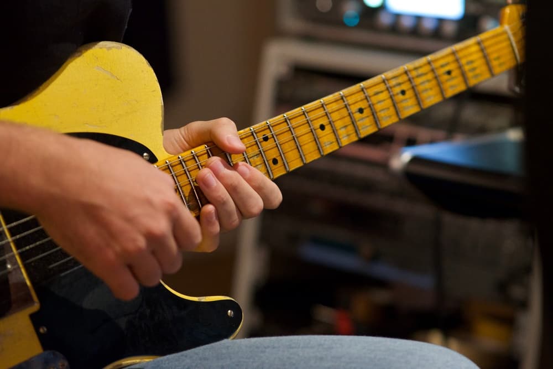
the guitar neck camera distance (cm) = 101.2
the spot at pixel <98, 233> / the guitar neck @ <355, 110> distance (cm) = 33.7
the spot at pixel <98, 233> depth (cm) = 79.2
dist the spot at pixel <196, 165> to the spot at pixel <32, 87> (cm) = 16.9
